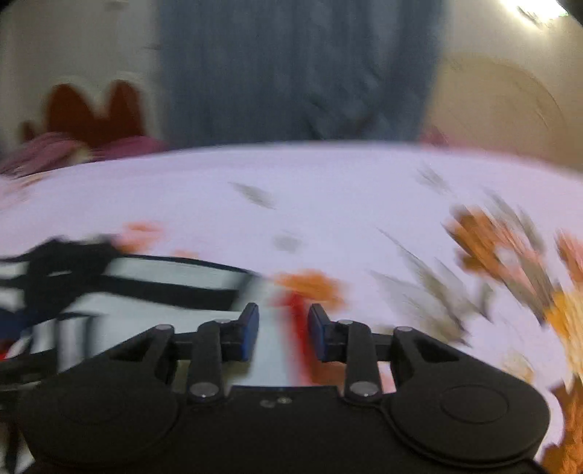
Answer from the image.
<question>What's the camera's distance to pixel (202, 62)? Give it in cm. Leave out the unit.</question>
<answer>110.9</answer>
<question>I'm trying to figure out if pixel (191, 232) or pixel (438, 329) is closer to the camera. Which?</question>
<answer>pixel (438, 329)</answer>
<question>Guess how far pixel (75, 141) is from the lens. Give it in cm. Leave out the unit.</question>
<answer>117.3</answer>
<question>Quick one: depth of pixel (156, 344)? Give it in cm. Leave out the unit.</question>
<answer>7.7</answer>
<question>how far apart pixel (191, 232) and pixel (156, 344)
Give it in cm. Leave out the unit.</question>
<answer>19.0</answer>
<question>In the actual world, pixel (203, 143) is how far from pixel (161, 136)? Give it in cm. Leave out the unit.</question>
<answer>28.9</answer>
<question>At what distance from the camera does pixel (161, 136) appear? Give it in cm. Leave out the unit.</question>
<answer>139.9</answer>
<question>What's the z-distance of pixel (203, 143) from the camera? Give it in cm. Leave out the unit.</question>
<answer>139.2</answer>
